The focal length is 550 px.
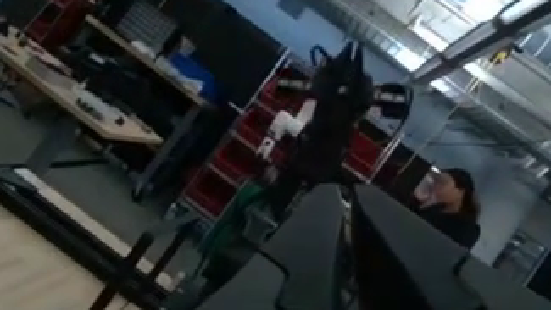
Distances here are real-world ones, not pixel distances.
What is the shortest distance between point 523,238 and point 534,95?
1219mm

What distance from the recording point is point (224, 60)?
15.064 feet

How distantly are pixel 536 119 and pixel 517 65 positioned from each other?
2.326 feet

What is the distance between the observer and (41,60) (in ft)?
7.990

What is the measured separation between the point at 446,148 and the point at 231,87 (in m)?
1.943

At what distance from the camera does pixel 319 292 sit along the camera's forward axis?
66 mm

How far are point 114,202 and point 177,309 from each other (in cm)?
314.7

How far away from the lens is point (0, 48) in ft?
7.227

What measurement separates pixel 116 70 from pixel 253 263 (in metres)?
2.596

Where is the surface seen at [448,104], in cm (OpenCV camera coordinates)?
(154.0, -45.3, 481.0)

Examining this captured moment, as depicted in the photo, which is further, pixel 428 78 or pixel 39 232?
pixel 428 78

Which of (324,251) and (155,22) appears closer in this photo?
(324,251)

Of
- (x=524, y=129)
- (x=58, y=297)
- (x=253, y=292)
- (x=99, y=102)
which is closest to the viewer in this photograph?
(x=253, y=292)

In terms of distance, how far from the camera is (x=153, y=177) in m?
4.488

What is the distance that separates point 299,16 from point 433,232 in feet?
16.012

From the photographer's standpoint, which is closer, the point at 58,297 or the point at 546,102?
the point at 58,297

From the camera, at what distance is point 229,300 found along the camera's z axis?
0.063 m

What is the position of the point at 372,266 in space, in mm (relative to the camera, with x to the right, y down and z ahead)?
(15, 17, 86)

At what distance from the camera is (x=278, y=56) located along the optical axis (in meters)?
4.627

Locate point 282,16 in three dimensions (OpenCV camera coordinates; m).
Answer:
(0.063, -1.228, 4.782)

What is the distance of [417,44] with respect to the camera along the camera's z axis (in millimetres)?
4642

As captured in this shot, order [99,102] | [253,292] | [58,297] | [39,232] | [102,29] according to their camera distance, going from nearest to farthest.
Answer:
[253,292] → [58,297] → [39,232] → [99,102] → [102,29]

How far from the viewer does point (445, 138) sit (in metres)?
4.774
